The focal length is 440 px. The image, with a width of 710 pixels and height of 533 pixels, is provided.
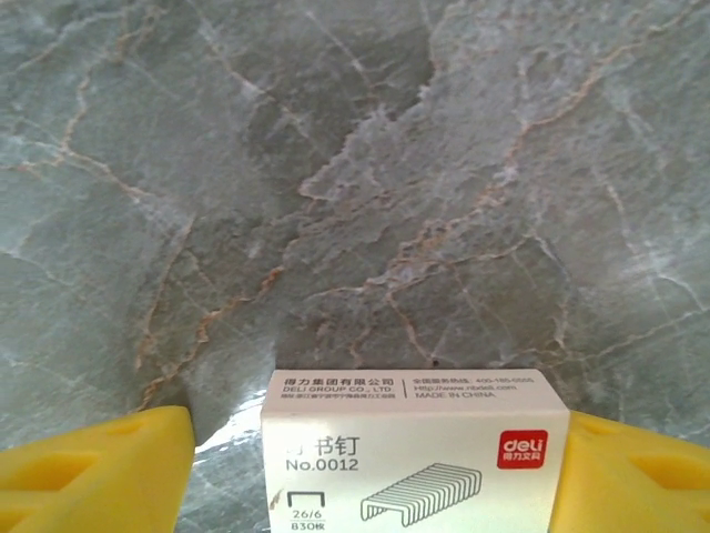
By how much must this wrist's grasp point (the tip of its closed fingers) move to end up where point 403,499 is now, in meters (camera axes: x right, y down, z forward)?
(0.008, 0.009, -0.013)

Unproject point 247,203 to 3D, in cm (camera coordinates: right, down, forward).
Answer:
(-2.0, -1.1, 7.8)

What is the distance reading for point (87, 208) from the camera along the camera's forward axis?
0.257 feet

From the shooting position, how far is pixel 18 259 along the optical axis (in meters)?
0.081

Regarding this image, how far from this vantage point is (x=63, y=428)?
94 millimetres

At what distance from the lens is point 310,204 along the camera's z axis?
3.08 inches

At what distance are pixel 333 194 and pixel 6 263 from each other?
0.064 metres

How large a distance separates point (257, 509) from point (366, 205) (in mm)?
77

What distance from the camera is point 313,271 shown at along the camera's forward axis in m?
0.082

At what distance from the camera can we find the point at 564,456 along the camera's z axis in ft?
0.256

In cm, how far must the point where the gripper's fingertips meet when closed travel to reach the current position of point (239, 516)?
4.0

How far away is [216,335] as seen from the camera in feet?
0.285

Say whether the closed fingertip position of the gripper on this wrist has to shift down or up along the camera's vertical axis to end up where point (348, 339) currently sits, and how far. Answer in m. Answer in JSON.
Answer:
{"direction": "up", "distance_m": 0.020}

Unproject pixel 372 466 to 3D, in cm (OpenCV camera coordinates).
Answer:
(0.2, 3.7, 7.8)

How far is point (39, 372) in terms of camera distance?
0.294ft

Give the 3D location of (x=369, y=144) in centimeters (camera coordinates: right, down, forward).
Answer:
(0.2, -2.0, 7.5)

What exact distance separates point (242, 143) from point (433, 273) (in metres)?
0.042

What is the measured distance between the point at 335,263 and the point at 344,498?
1.73 inches

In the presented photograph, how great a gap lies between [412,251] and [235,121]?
39 millimetres

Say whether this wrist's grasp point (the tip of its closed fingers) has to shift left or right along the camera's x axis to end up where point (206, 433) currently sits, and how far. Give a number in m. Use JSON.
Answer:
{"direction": "left", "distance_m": 0.034}

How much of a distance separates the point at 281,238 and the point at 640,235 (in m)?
0.067

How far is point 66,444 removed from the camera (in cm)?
7.3
